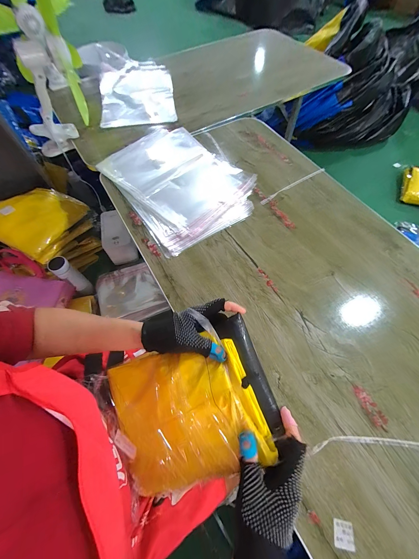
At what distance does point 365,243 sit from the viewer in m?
0.556

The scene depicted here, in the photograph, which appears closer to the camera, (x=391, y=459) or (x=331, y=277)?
(x=391, y=459)

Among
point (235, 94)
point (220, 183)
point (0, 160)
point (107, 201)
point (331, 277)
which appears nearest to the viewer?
point (331, 277)

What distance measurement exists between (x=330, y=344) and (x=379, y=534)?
0.872 feet

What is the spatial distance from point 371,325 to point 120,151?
82.8 cm

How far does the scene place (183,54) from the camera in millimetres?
1070

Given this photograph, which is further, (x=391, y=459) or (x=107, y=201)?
(x=107, y=201)

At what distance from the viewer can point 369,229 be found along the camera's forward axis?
58.7 centimetres

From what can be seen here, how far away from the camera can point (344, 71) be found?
1112 mm

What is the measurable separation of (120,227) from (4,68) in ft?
4.156

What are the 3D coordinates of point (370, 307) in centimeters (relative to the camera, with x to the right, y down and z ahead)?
(34.3, 6.0, 47.5)

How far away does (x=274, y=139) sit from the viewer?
0.736 metres

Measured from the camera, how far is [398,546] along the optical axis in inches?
12.29

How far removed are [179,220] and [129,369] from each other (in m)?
0.373

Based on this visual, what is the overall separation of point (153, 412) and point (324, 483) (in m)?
0.287

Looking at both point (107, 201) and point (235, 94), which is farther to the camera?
point (107, 201)

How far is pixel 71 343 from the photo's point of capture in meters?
0.336

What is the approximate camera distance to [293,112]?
1.215 metres

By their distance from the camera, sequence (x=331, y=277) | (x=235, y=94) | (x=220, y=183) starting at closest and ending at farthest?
(x=331, y=277)
(x=220, y=183)
(x=235, y=94)

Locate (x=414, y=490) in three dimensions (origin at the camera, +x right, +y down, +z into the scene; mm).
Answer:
(315, 323, 342)

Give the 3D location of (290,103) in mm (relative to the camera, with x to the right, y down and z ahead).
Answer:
(415, -904, 1146)

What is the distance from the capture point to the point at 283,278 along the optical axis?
512 mm

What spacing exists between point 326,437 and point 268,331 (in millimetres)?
192
